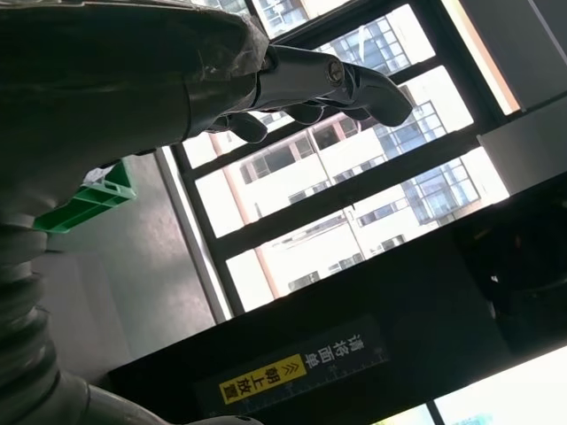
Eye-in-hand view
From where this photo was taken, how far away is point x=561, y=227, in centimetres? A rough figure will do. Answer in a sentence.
From the lens, point x=561, y=227 is about 31 centimetres away.
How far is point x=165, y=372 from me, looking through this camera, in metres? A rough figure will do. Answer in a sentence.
Point x=165, y=372 appears at a camera distance of 0.37 metres.
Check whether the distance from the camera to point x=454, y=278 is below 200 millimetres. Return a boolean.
false
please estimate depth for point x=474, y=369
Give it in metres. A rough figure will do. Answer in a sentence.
Point x=474, y=369 sits 0.31 metres from the camera.
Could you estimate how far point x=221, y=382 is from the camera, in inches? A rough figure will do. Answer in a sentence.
Point x=221, y=382 appears at a camera distance of 14 inches.
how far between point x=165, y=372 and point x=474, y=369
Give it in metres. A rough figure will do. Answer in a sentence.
Measured in 3D, the distance from point x=165, y=372 to point x=474, y=369 is 0.28 metres.
